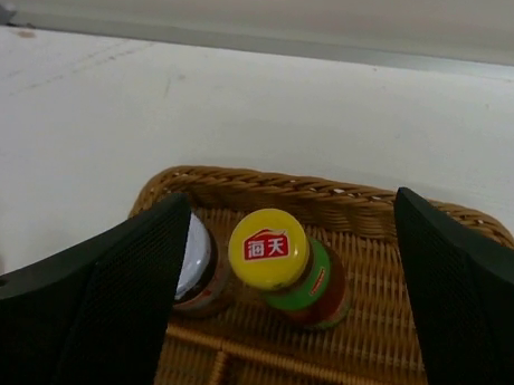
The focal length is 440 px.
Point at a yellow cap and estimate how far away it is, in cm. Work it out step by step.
Pixel: (267, 242)
Opposite edges: (228, 249), (308, 249)
Size in the image = 308 - 228 = 80 px
Real size ≈ 3.4 cm
Depth = focal length · real size / size in the image = 440 · 3.4 / 80 = 18.7 cm
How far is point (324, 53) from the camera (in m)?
0.491
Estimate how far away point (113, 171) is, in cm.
44.8
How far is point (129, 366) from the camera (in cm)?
9.8
